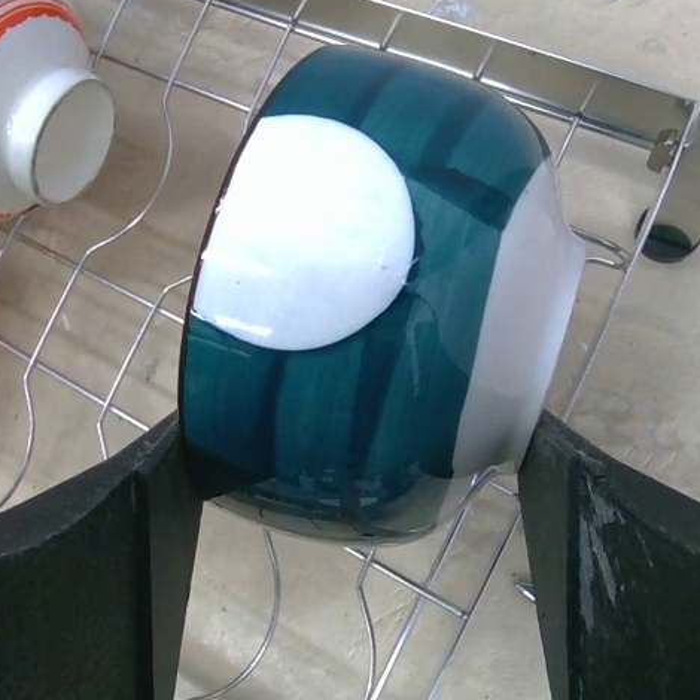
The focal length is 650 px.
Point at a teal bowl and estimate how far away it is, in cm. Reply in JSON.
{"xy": [392, 261], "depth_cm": 10.6}
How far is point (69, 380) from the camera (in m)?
0.30
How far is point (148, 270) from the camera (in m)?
0.30
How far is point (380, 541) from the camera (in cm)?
12.6
